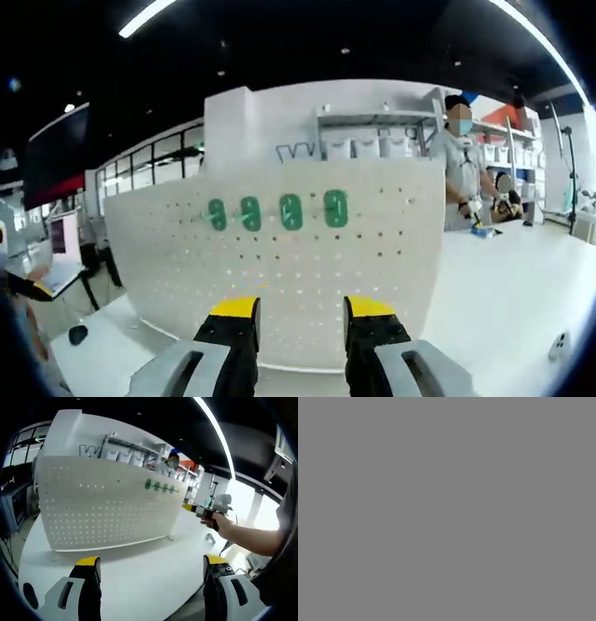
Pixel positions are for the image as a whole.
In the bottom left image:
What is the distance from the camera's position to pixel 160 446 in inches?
101.22

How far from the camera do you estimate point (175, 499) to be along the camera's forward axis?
55.1 centimetres

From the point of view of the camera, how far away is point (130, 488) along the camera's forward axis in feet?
1.184

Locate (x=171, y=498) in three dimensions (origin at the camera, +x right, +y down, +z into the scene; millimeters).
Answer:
(116, -68, 526)

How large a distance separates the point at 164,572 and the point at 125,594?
7.92 inches

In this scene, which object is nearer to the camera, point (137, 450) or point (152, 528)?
point (152, 528)

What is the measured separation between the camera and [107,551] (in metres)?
0.393

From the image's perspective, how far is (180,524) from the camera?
922 mm

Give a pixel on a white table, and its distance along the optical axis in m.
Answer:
(139,579), 0.311 m

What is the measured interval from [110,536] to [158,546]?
27.4cm

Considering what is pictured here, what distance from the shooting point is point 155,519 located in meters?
0.523

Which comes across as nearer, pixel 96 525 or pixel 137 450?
pixel 96 525

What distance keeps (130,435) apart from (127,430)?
0.208 meters

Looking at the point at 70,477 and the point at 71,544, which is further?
the point at 71,544

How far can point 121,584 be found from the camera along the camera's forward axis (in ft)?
0.872

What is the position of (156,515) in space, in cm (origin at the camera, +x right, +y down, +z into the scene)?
(3.1, 2.4, 51.4)

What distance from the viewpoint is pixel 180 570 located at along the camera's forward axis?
0.393m

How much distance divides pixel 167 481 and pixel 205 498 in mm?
5000
